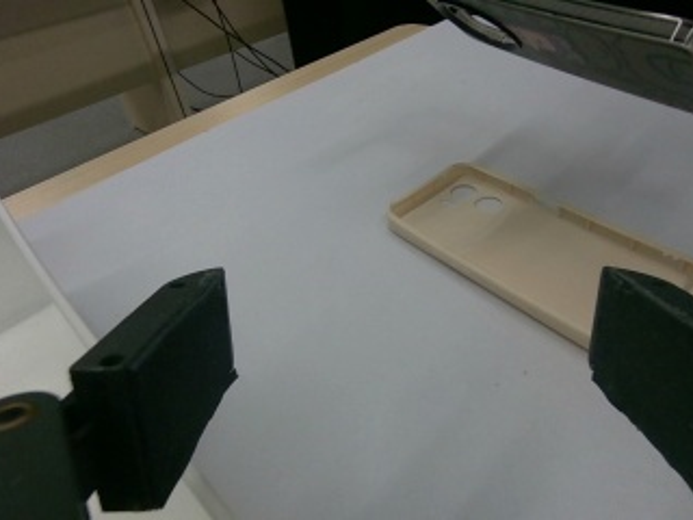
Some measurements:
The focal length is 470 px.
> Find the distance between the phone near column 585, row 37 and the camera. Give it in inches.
About 8.1in.
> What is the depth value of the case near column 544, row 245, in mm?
The camera is 267mm from the case near column 544, row 245.
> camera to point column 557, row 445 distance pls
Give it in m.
Maybe 0.182m.
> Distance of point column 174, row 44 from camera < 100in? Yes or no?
yes
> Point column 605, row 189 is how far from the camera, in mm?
Around 304mm.
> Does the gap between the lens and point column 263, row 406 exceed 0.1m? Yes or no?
yes
